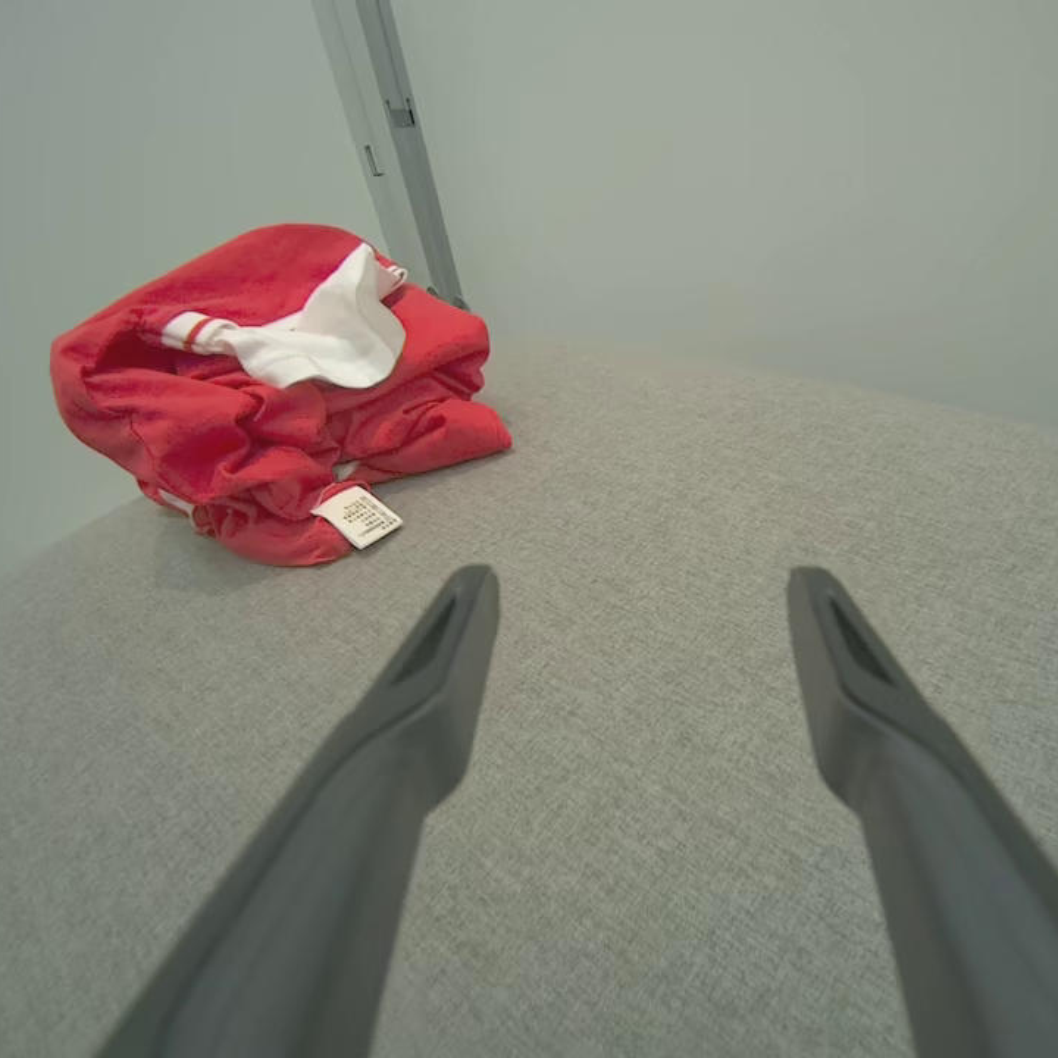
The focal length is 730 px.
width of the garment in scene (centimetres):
17.5
